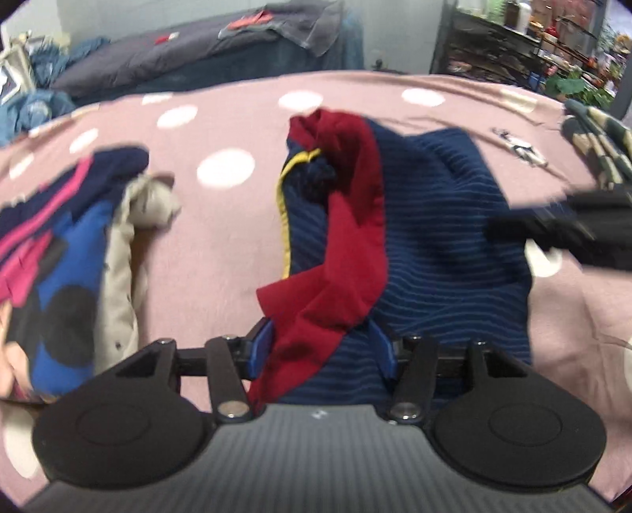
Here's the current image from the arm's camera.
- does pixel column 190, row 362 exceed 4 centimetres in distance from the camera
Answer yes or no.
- yes
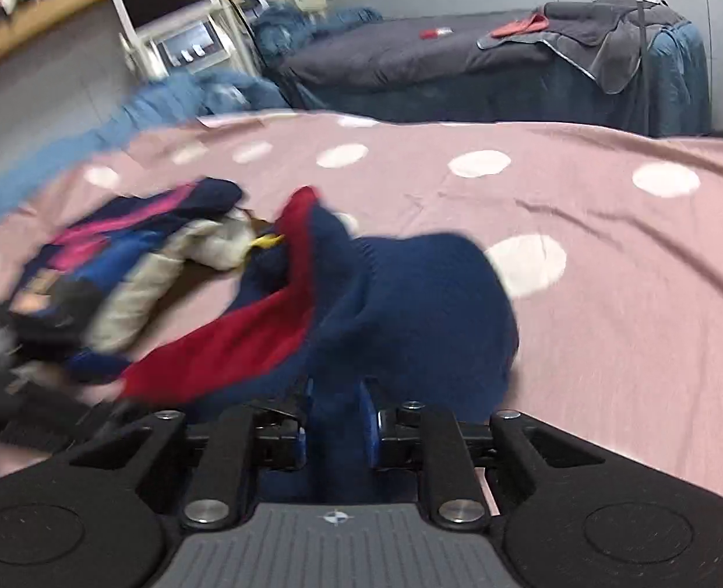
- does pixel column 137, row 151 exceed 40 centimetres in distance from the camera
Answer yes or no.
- yes
